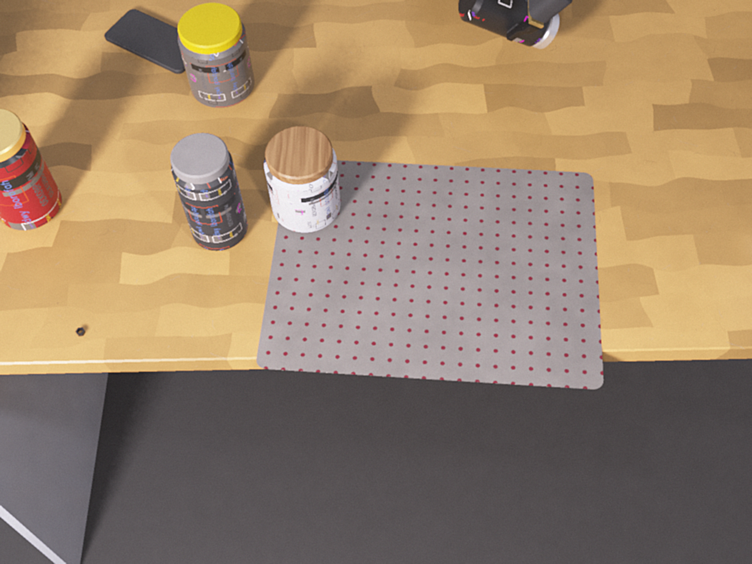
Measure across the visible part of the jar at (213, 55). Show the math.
Real span ~ 8.6 cm
Edges: (184, 63), (248, 46)
Span in pixels = sqrt((248 - 184)**2 + (63 - 46)**2) = 66 px
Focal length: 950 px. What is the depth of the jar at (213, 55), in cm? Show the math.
Distance from the camera = focal length * real span / span in pixels = 950 * 8.6 / 66 = 123.8 cm
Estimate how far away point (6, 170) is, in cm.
110.1
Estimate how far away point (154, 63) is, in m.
1.35
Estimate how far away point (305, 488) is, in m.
1.96
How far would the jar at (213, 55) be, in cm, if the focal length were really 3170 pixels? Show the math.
Distance from the camera = focal length * real span / span in pixels = 3170 * 8.6 / 66 = 413.1 cm
